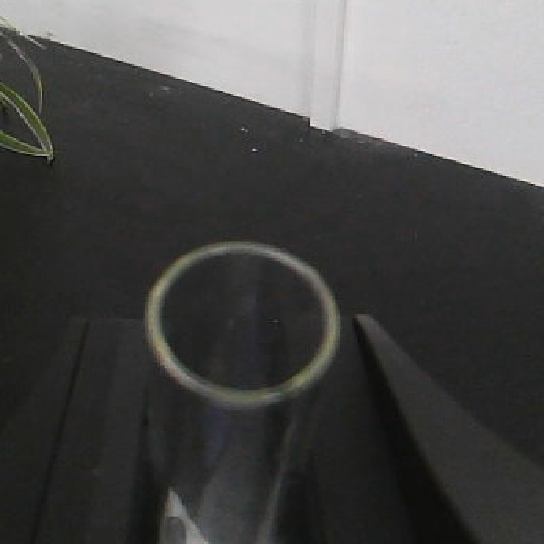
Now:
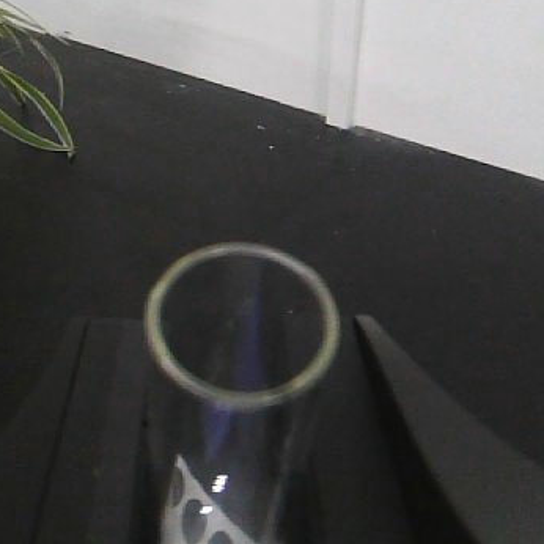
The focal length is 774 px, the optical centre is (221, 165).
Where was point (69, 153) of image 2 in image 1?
[49, 157]
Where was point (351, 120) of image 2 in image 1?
[335, 122]
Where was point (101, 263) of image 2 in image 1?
[80, 270]
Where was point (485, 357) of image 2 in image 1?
[470, 363]
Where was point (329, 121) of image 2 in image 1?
[313, 123]
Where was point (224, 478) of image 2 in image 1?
moved
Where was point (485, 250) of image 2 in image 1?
[470, 254]
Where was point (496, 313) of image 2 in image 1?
[481, 318]
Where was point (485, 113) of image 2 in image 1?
[469, 115]
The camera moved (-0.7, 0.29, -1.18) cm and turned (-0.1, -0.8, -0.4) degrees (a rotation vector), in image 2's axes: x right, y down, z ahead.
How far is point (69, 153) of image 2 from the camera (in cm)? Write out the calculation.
Match in image 1: (49, 157)
Lens distortion: small
Without the rotation = (49, 157) rotated by (0.1, 0.8, 0.4) degrees = (60, 155)
Shift in x = 60 - 69 = -9 px, too small to triangulate
Depth: about 79.9 cm
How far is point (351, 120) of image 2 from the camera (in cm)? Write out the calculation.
Match in image 1: (335, 122)
Lens distortion: small
Without the rotation = (335, 122) rotated by (0.1, 0.8, 0.4) degrees = (346, 121)
Shift in x = 346 - 351 = -5 px, too small to triangulate
Depth: about 83.9 cm
